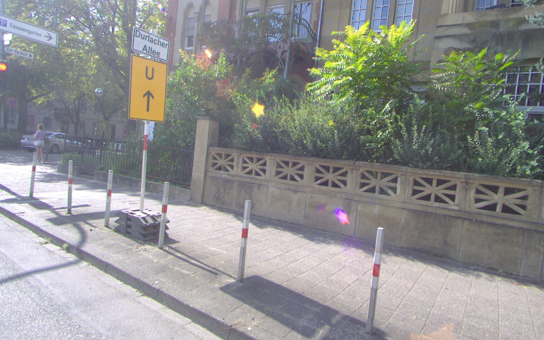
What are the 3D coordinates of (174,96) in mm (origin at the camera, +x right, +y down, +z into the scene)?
(-2601, -1898, 8780)

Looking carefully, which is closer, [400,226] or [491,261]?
[491,261]

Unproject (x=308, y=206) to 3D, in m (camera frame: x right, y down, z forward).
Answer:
(0.73, 0.71, 6.45)

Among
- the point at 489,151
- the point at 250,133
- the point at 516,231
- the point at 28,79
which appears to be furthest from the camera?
the point at 28,79

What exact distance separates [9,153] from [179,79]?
16.7 metres

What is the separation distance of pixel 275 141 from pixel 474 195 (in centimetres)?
388

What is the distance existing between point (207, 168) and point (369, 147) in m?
3.89

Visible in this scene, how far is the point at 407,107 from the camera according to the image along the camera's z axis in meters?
6.86

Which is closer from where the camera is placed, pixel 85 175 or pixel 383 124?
pixel 383 124

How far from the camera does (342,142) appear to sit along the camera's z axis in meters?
6.30

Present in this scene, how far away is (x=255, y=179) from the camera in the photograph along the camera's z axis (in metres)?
7.14

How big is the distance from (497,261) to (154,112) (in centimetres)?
565

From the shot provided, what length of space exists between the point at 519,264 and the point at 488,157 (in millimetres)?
1657

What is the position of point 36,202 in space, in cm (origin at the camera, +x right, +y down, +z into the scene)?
(-472, 64, 667)

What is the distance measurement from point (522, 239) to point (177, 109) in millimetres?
8048

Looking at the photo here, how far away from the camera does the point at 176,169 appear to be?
28.1ft

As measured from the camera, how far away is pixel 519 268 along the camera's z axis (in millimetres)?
4588

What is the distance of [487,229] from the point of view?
482cm

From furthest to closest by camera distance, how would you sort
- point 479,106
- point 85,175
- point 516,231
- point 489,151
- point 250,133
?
1. point 85,175
2. point 250,133
3. point 479,106
4. point 489,151
5. point 516,231

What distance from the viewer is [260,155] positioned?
23.3 feet

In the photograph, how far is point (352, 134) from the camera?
21.2 ft

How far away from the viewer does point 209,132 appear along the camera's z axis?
7891mm

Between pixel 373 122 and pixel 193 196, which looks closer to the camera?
pixel 373 122
